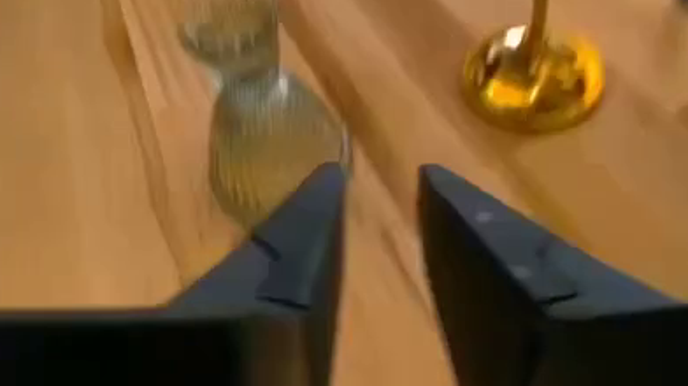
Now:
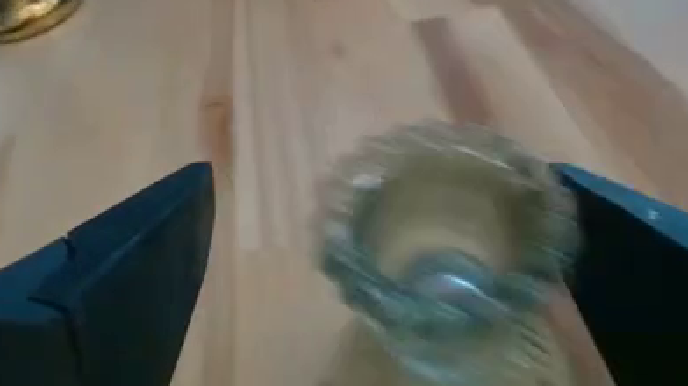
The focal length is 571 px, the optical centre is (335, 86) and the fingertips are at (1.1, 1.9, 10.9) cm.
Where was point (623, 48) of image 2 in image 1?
out of view
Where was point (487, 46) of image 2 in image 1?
out of view
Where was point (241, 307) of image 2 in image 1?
[162, 138]
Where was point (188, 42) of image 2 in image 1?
[82, 1]
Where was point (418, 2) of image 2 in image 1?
out of view
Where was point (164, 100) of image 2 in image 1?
[76, 43]
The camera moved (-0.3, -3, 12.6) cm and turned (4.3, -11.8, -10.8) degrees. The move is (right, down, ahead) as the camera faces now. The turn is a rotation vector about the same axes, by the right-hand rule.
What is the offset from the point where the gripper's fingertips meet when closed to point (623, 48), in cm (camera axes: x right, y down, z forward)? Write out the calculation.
Same point in image 1: out of view, so can't triangulate
Depth by eye ≈ 24.2 cm
Right of the camera = (x - centre x) * depth / focal length = (623 - 335) * 24.2 / 571 = 12.2 cm
Down from the camera = (y - centre y) * depth / focal length = (48 - 86) * 24.2 / 571 = -1.6 cm
From the fingertips = (right, down, depth) - fingertips = (12.2, -1.6, 24.2) - (1.1, 1.9, 10.9) = (11.1, -3.5, 13.3) cm
Between the fingers? no
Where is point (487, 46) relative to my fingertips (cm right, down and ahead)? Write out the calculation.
Same point in image 1: out of view, so can't triangulate
Depth by eye ≈ 25.7 cm
Right of the camera = (x - centre x) * depth / focal length = (487 - 335) * 25.7 / 571 = 6.8 cm
Down from the camera = (y - centre y) * depth / focal length = (46 - 86) * 25.7 / 571 = -1.8 cm
From the fingertips = (right, down, depth) - fingertips = (6.8, -1.8, 25.7) - (1.1, 1.9, 10.9) = (5.7, -3.7, 14.8) cm
Between the fingers? no
